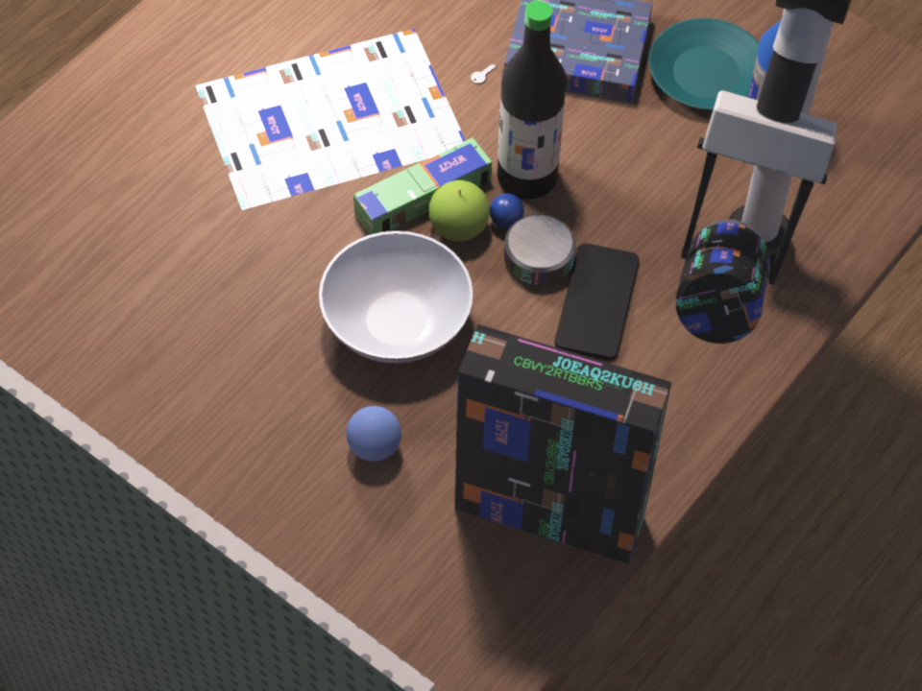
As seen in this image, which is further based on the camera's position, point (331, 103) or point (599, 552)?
point (331, 103)

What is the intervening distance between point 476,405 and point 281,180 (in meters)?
0.574

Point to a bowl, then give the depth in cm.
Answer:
(396, 296), 233.2 cm

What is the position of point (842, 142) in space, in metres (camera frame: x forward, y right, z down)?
(2.473, 0.484, -0.258)

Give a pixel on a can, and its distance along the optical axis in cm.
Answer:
[539,250], 233.3 cm

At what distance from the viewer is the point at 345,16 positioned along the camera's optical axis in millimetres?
2575

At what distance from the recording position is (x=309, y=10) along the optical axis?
8.466 ft

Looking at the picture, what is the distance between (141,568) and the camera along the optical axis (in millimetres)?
1916

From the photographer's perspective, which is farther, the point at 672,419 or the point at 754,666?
the point at 754,666

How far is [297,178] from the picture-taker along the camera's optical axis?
2.429 m

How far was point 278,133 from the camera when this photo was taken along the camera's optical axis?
246.7 cm

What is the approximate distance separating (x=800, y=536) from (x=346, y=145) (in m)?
1.034

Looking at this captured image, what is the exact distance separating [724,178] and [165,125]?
2.325 feet

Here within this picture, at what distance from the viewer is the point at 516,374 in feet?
6.354

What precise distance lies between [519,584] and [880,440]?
1160mm

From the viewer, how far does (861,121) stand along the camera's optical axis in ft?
8.176

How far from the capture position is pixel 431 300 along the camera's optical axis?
2.326m

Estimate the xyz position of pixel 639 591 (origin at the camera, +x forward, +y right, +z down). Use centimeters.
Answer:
(296.7, 27.1, 37.5)

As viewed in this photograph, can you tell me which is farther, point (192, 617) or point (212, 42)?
point (212, 42)
